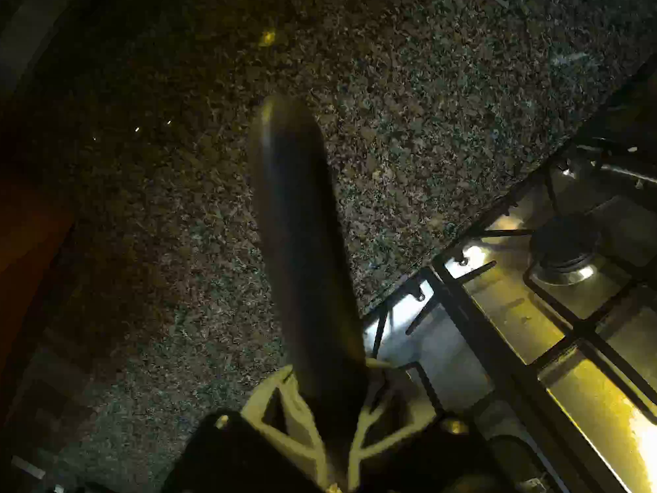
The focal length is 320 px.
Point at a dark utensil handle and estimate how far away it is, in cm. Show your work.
Location: (305, 259)
Edge pixels: (270, 282), (348, 266)
Size in pixels = √((348 − 270)² + (282 − 266)²) = 80 px
True size ≈ 2.1 cm
Depth = focal length × true size ÷ size in pixels = 320 × 2.1 ÷ 80 = 8.4 cm
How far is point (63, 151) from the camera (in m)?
0.393
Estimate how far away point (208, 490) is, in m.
0.059
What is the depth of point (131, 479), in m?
0.760
